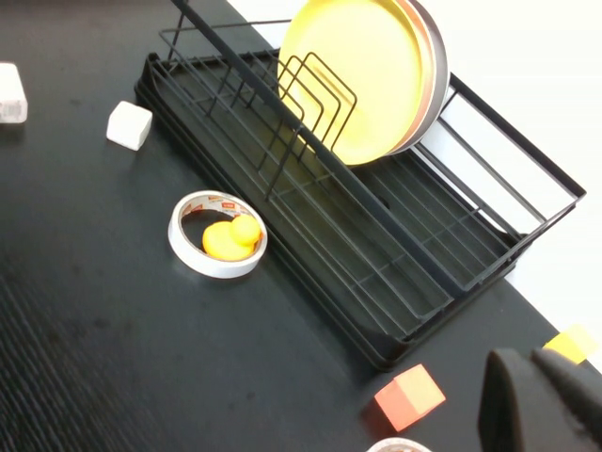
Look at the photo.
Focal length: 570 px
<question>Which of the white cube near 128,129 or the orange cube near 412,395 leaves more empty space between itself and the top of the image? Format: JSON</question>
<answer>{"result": "the orange cube"}</answer>
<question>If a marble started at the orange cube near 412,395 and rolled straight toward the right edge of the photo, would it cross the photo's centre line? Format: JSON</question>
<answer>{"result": "no"}</answer>
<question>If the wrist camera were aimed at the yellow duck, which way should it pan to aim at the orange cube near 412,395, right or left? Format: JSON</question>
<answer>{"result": "right"}</answer>
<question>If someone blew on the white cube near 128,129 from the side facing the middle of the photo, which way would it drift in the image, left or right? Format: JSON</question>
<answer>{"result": "left"}</answer>
